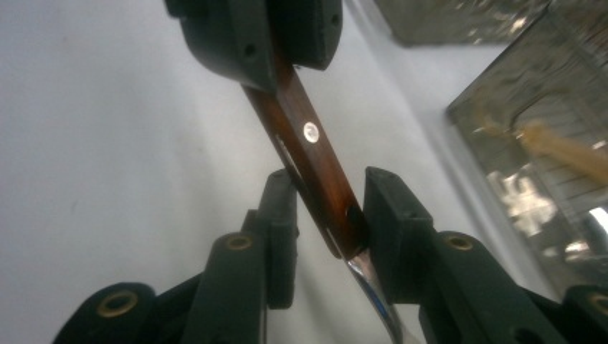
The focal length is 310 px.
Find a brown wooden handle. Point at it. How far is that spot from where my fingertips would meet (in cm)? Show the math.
Where the fingertips would meet: pixel (328, 190), depth ≈ 11.2 cm
Brown wooden handle: pixel (284, 109), depth ≈ 8.0 cm
Ahead = object depth − fingertip depth = 8.0 − 11.2 = -3.2 cm
Right of the fingertips ≈ -1.4 cm
Down from the fingertips ≈ -2.3 cm
Distance = √(ahead² + right² + down²) = √((-3.2)² + (-1.4)² + (-2.3)²) = 4.2 cm
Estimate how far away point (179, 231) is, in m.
0.129
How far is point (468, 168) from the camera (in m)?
0.188
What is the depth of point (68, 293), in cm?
10.9
